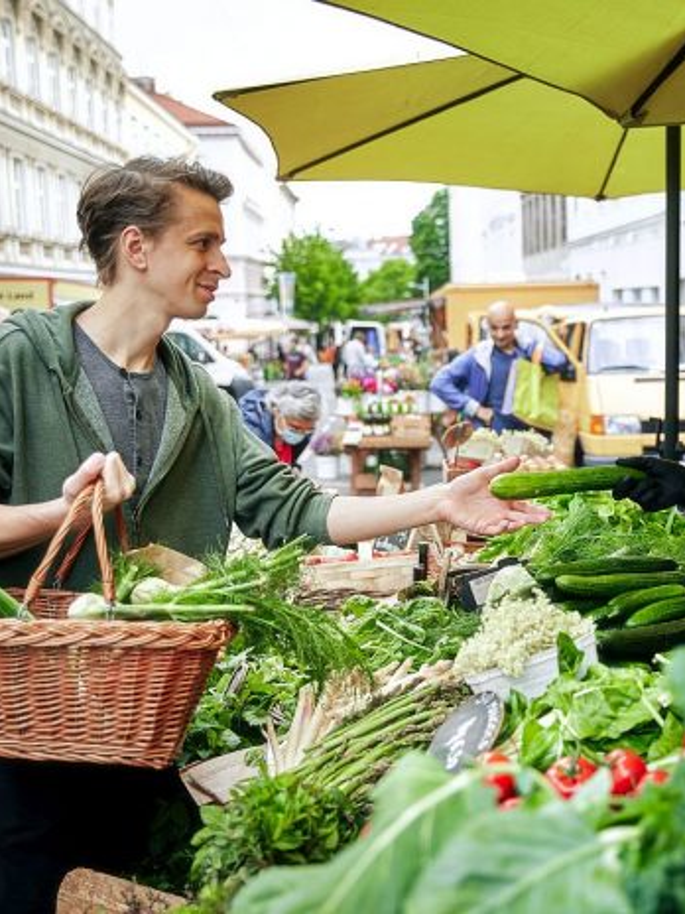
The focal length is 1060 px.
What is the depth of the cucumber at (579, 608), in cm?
335.9
